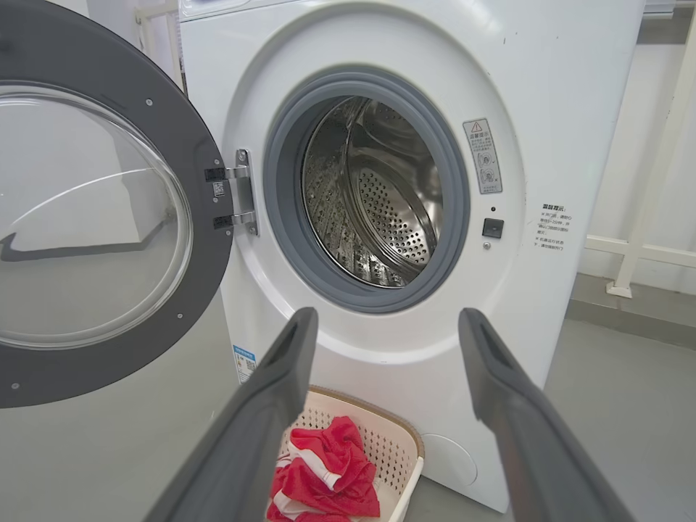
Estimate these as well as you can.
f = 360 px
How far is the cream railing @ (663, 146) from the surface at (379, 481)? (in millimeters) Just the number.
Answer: 1155
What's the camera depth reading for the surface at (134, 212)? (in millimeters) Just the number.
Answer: 496
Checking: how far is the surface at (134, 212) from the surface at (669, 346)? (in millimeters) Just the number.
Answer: 1334
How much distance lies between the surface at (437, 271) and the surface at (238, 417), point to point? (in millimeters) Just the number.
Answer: 419
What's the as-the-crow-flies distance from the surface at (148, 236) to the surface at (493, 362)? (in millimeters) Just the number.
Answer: 536
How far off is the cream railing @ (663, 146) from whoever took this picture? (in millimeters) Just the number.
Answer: 946
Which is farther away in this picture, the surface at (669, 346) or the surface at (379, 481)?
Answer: surface at (669, 346)
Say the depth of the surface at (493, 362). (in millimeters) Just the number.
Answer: 81
